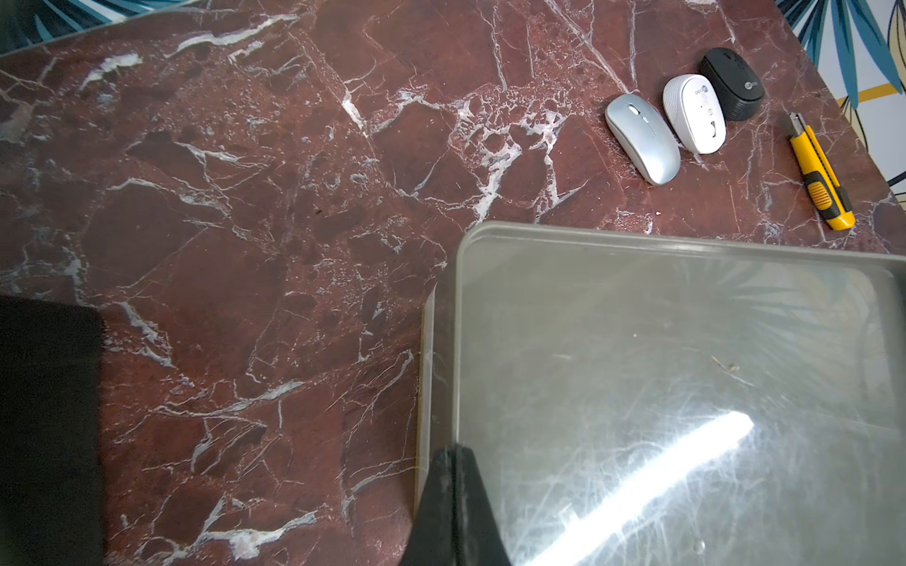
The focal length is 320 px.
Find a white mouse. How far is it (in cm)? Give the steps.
Pixel: (690, 99)
Edges: (680, 75), (709, 152)
Size in pixels = sqrt((709 - 680)^2 + (152 - 75)^2) = 82 px
Real size: about 9.6 cm
Depth = focal length * real size / size in pixels = 320 * 9.6 / 82 = 37.5 cm
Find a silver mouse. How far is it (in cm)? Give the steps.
Pixel: (640, 128)
Edges: (618, 96), (673, 178)
Size in pixels = sqrt((673 - 618)^2 + (178 - 96)^2) = 99 px
Real size: about 11.1 cm
Depth = focal length * real size / size in pixels = 320 * 11.1 / 99 = 35.9 cm
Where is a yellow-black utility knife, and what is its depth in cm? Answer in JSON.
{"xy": [828, 195], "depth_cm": 41.3}
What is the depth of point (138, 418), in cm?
26.1
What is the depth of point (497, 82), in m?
0.370
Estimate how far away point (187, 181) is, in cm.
29.5
